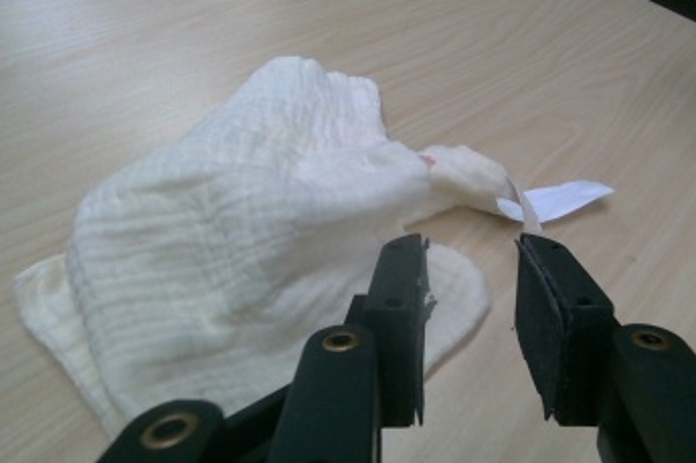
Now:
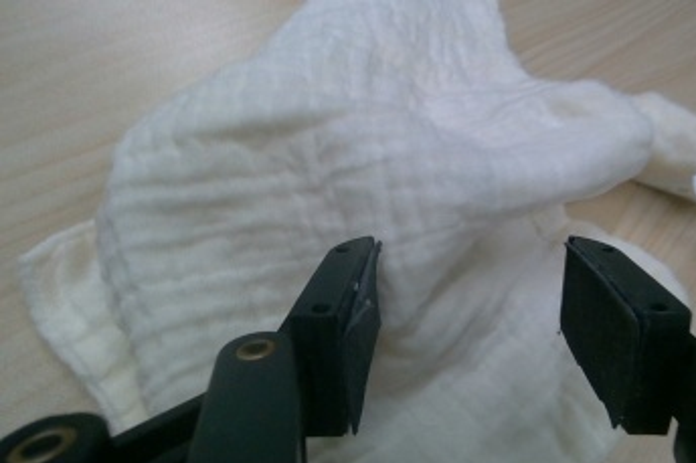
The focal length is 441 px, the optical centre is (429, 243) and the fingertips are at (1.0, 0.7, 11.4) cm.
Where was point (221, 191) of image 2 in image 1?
[147, 223]
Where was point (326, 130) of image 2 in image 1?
[214, 183]
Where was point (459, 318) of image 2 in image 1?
[307, 297]
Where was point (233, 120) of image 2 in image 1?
[155, 180]
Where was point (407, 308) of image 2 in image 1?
[264, 287]
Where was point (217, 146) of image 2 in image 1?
[145, 196]
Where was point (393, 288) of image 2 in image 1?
[253, 274]
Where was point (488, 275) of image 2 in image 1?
[337, 270]
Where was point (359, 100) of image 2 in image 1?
[239, 164]
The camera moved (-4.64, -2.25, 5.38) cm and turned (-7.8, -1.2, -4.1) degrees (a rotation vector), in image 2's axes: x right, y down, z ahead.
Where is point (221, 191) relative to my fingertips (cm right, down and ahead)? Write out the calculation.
In image 1: (147, 223)
Lens distortion: small
With the camera's turn undone = (147, 223) rotated by (7.8, 1.2, 4.1) degrees = (159, 143)
Disparity in x = 159 - 221 = -62 px
Pixels from centre = 159 - 429 = -270 px
Depth = (focal length * move right - pixels from centre * move ahead) / disparity = (441 * (-4.64) - (-270) * 5.38) / (-62) = (-2046.24 - (-1452.6)) / (-62) = -593.64 / (-62) = 9.6 cm
Right of the camera = (x - centre x) * depth / focal length = (221 - 429) * 9.6 / 441 = -4.5 cm
Down from the camera = (y - centre y) * depth / focal length = (191 - 243) * 9.6 / 441 = -1.1 cm
Offset = (right, down, depth) - fingertips = (-4.5, -1.1, 9.6) - (1.0, 0.7, 11.4) = (-5.5, -1.8, -1.8) cm
Between the fingers? no
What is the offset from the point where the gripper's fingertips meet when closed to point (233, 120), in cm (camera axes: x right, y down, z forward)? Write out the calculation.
In image 1: (155, 180)
Lens distortion: small
With the camera's turn undone = (155, 180) rotated by (7.8, 1.2, 4.1) degrees = (167, 99)
Disparity in x = 167 - 233 = -66 px
Pixels from centre = 167 - 429 = -262 px
Depth = (focal length * move right - pixels from centre * move ahead) / disparity = (441 * (-4.64) - (-262) * 5.38) / (-66) = (-2046.24 - (-1409.56)) / (-66) = -636.68 / (-66) = 9.6 cm
Right of the camera = (x - centre x) * depth / focal length = (233 - 429) * 9.6 / 441 = -4.3 cm
Down from the camera = (y - centre y) * depth / focal length = (120 - 243) * 9.6 / 441 = -2.7 cm
Offset = (right, down, depth) - fingertips = (-4.3, -2.7, 9.6) - (1.0, 0.7, 11.4) = (-5.3, -3.4, -1.8) cm
Between the fingers? no
